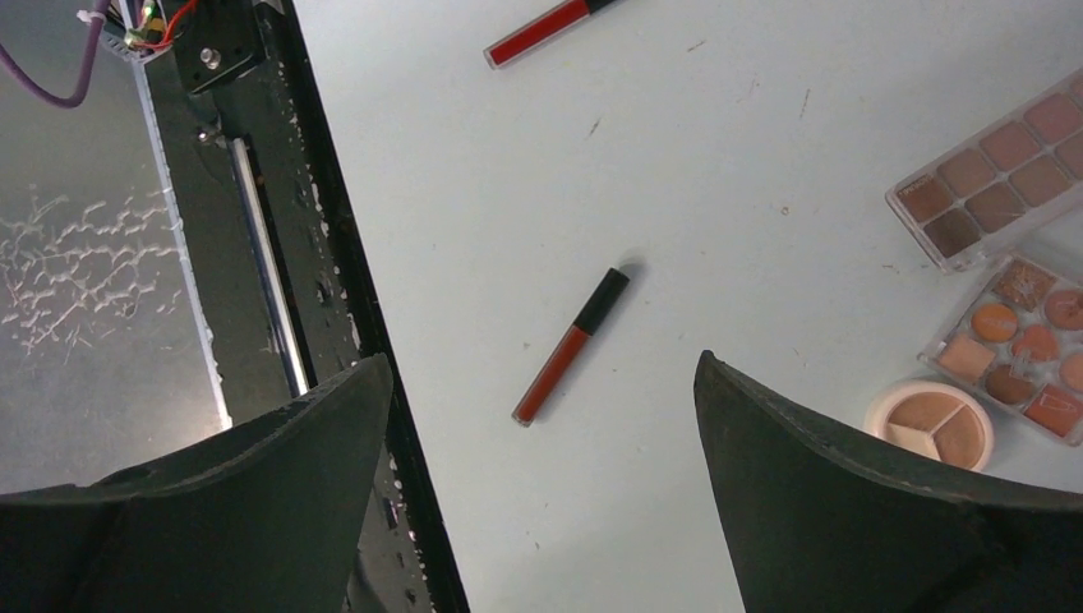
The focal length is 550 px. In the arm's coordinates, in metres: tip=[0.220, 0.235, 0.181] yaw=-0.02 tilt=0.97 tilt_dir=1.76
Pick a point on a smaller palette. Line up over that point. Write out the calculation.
Smaller palette: at (1001, 184)
Where the gripper would land: (628, 350)
Gap right in the picture ≈ 0.180 m
Gap up in the picture ≈ 0.080 m
Picture right, in the arm's axes = (cos(yaw), sin(yaw)) = (cos(-0.02), sin(-0.02)) = (1.000, -0.020)
Picture up, in the arm's axes = (-sin(yaw), cos(yaw)) = (0.020, 1.000)
Move = gap right × picture right + gap up × picture up = 0.180 × (1.000, -0.020) + 0.080 × (0.020, 1.000) = (0.182, 0.076) m
Target = tip + move = (0.220, 0.235) + (0.182, 0.076) = (0.402, 0.311) m
Length of the move = √(0.182² + 0.076²) = 0.197 m
Lined up before the move (within 0.02 m)? 0.197 ≥ 0.02, so no
